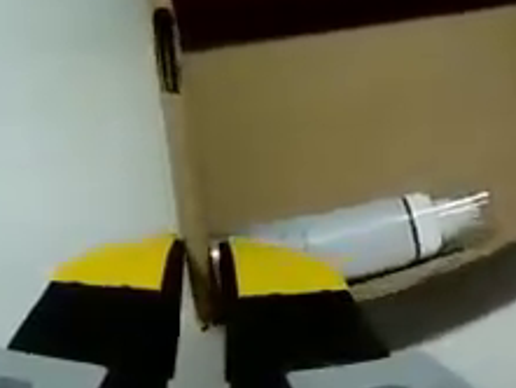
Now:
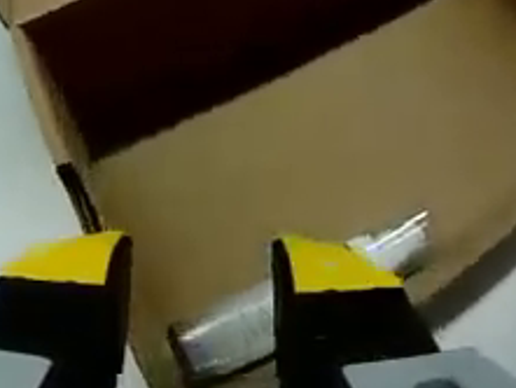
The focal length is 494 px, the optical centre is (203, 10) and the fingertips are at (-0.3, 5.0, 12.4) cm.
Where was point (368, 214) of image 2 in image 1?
[431, 180]
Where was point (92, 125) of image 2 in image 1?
[186, 14]
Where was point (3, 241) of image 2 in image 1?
[75, 116]
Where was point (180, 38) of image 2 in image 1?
out of view
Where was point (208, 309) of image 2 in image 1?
[270, 222]
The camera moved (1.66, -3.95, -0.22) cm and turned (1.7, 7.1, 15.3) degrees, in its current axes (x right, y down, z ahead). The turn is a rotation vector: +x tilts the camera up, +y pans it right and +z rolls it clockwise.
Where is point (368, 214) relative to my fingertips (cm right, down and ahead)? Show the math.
Same point in image 1: (431, 180)
Lens distortion: too large to triangulate
Estimated depth ≈ 21.4 cm
Right of the camera ≈ 7.9 cm
Down from the camera ≈ 9.8 cm
From the fingertips = (right, down, depth) - fingertips = (7.9, 9.8, 21.4) - (-0.3, 5.0, 12.4) = (8.2, 4.8, 9.0) cm
Would the fingertips close on that exact spot? no
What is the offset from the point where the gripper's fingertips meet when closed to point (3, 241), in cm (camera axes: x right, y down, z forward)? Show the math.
Same point in image 1: (75, 116)
Lens distortion: too large to triangulate
Estimated depth ≈ 21.4 cm
Right of the camera ≈ -10.0 cm
Down from the camera ≈ 11.6 cm
From the fingertips = (right, down, depth) - fingertips = (-10.0, 11.6, 21.4) - (-0.3, 5.0, 12.4) = (-9.7, 6.6, 9.0) cm
Would the fingertips close on that exact spot? no
